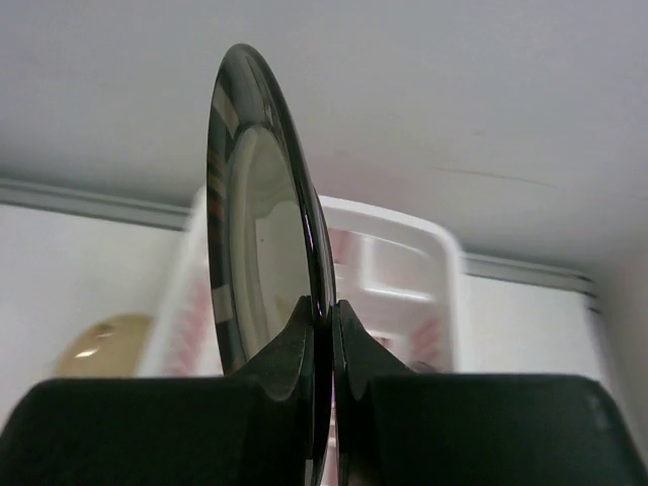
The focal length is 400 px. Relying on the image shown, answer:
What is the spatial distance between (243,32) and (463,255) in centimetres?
46.7

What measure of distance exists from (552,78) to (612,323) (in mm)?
443

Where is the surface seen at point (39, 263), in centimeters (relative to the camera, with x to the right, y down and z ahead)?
(-40.3, 2.2, 54.5)

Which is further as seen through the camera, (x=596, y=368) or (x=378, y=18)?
(x=596, y=368)

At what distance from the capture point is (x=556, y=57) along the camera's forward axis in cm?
39.6

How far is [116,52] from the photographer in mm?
439

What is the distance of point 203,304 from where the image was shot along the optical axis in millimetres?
446

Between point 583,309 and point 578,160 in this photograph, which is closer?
point 578,160

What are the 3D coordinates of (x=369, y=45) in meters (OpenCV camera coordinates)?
(0.039, -0.208, 0.406)

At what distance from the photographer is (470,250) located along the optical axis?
2.218 feet

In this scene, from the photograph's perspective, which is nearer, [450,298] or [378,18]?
[378,18]

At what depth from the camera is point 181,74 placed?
454 mm

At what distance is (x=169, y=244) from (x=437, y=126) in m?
0.410

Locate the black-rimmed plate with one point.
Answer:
(258, 223)

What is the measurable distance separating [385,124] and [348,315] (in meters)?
0.404

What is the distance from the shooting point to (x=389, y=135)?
1.627ft

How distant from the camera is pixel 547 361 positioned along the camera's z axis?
575 millimetres

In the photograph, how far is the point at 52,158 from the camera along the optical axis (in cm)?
59.1
